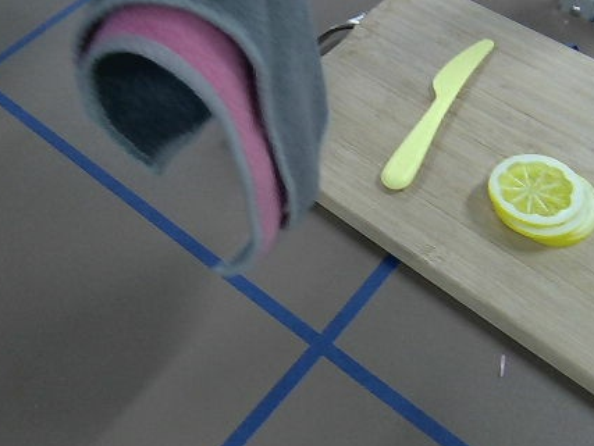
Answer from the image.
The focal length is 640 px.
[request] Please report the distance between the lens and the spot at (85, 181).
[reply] 49.2 cm.
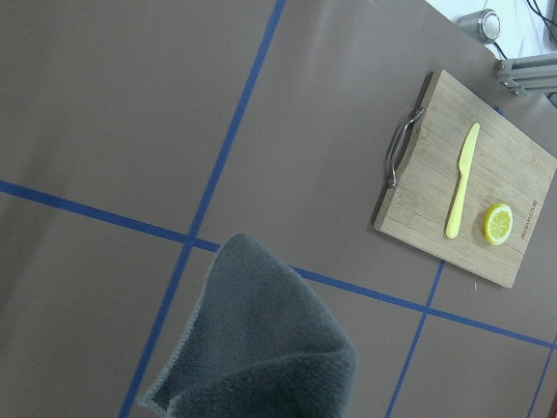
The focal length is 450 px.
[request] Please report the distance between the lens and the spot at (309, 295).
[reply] 17.7 cm.
